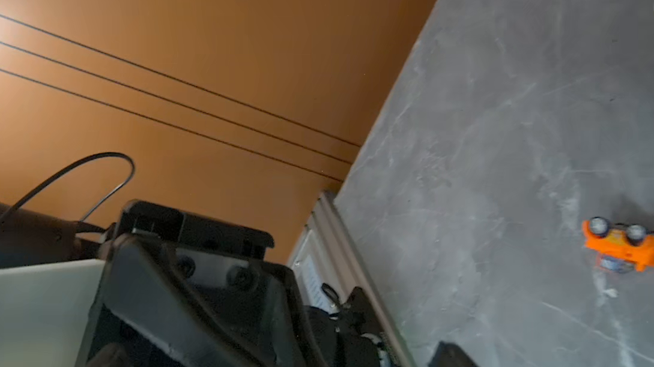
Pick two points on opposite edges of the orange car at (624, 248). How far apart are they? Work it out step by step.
Real size ≈ 3.3 cm
Edge pixels: (620, 271), (630, 225)
Size in pixels = sqrt((630 - 620)^2 + (271 - 225)^2) = 47 px
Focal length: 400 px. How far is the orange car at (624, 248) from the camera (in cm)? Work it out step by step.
Depth = focal length * real size / size in pixels = 400 * 3.3 / 47 = 28.1 cm
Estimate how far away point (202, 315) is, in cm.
10.9
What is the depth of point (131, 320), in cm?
11.6
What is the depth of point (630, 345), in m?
0.284
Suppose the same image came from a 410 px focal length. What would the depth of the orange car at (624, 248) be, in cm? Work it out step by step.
Depth = focal length * real size / size in pixels = 410 * 3.3 / 47 = 28.8 cm
